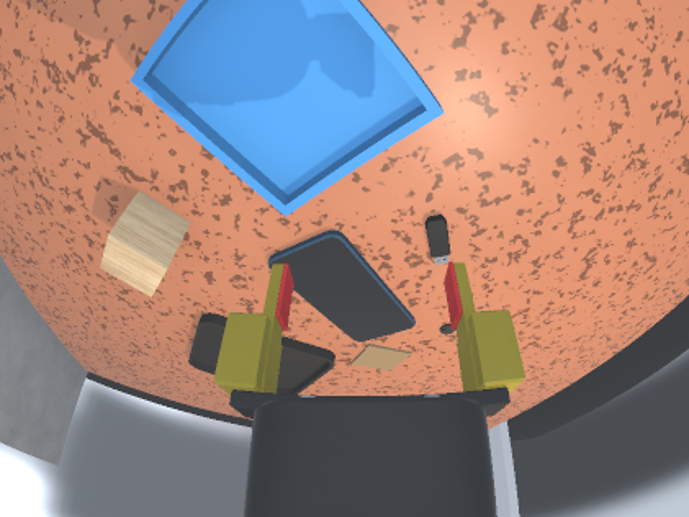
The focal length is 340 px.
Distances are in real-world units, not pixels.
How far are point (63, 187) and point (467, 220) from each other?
369 millimetres

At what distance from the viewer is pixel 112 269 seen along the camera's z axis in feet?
0.802

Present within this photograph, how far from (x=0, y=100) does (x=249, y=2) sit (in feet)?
0.860

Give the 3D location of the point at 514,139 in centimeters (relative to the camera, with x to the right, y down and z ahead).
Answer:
(11.4, -7.9, 20.1)

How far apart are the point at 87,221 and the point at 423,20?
34.3 centimetres

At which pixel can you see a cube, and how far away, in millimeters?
(143, 242), 233 millimeters

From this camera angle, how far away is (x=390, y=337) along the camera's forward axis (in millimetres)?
396

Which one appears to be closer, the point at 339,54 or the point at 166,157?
the point at 339,54

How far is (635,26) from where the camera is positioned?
0.407ft

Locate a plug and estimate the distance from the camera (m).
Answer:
(437, 238), 0.260 m

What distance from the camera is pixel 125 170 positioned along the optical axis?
9.27 inches

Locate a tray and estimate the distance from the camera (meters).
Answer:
(283,71), 0.176 meters

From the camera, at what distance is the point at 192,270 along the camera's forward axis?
0.323 m

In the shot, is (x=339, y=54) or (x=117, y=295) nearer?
(x=339, y=54)

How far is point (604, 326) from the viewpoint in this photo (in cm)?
38.1

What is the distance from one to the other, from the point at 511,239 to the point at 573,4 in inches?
7.61

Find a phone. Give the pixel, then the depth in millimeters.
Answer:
(344, 287), 313 millimeters

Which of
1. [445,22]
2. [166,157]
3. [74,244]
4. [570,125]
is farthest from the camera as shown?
[74,244]

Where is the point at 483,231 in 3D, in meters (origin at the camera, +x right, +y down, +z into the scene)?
(0.113, -0.021, 0.264)

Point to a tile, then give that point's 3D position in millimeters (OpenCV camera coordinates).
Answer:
(380, 357), at (45, 127, 428)

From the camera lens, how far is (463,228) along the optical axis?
0.263m

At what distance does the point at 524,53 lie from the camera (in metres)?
0.157
